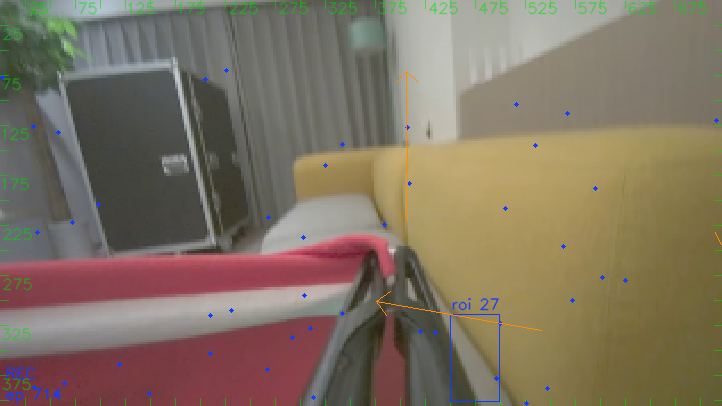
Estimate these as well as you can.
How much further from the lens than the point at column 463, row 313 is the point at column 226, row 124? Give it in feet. Something like 7.4 feet.
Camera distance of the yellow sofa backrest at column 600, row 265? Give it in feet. It's 1.1 feet away.
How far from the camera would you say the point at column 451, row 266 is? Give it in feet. Approximately 2.5 feet.
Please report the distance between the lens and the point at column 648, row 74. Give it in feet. Roughly 1.9 feet.
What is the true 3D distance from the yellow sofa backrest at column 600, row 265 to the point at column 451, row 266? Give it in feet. It's about 1.4 feet.
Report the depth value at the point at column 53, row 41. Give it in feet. Depth: 8.3 feet.
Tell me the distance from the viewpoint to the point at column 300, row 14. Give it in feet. Roughly 10.4 feet from the viewpoint.
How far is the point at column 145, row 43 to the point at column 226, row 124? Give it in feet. Estimated: 3.5 feet.
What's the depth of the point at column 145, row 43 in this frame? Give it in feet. Estimated at 10.3 feet.
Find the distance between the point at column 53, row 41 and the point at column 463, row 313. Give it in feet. I get 10.8 feet.
